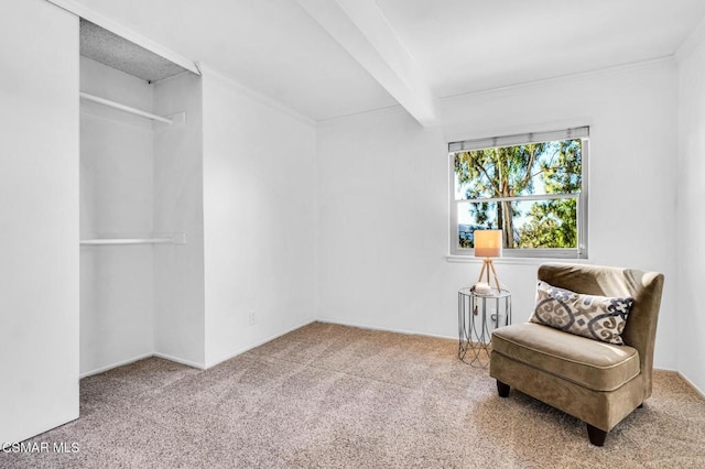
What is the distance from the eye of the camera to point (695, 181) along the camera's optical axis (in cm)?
255

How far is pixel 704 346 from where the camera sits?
243 cm

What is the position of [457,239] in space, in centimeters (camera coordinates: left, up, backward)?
(-109, -5, -372)

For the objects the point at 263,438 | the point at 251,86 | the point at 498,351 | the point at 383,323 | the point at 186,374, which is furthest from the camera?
the point at 383,323

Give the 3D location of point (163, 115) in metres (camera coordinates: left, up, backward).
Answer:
(1.68, 1.06, -3.19)

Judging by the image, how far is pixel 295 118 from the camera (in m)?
4.07

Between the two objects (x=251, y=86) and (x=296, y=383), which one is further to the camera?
(x=251, y=86)

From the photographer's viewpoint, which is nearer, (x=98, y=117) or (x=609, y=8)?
(x=609, y=8)

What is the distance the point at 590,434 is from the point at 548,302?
0.80 metres

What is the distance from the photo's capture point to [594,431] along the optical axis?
1.88 meters

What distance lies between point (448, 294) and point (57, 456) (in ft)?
10.4

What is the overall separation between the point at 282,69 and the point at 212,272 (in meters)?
1.81

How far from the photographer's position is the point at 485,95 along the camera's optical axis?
3.49m

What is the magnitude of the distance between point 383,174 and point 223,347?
239 centimetres

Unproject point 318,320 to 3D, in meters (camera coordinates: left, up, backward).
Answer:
(0.41, -1.06, -4.40)

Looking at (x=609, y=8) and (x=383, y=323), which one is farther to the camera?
(x=383, y=323)

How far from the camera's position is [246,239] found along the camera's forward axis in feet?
11.2

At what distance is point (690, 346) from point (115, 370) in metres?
4.42

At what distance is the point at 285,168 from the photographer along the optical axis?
12.9 ft

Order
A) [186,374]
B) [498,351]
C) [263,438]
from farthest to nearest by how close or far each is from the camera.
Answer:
[186,374]
[498,351]
[263,438]

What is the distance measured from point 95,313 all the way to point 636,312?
3.81 metres

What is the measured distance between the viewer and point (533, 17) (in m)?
2.29

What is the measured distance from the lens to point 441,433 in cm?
200
